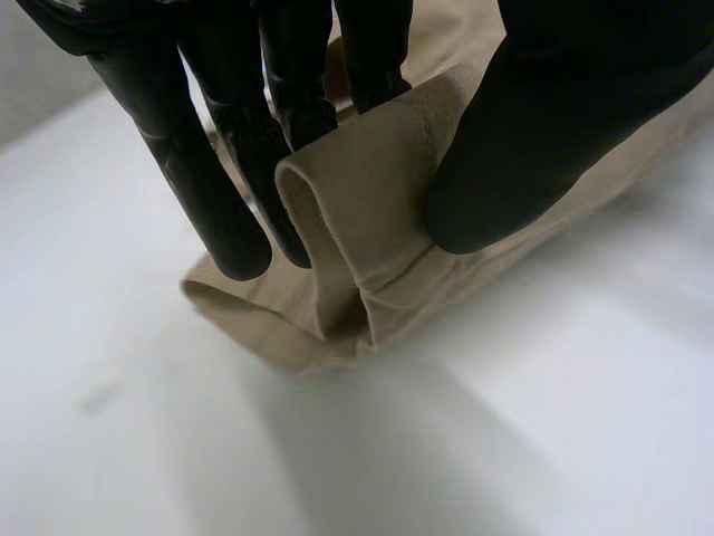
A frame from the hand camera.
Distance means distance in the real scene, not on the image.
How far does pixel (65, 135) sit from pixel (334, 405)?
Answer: roughly 56.6 centimetres
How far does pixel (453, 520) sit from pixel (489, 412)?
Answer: roughly 6.9 centimetres
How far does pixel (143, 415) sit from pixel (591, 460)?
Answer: roughly 31.9 centimetres
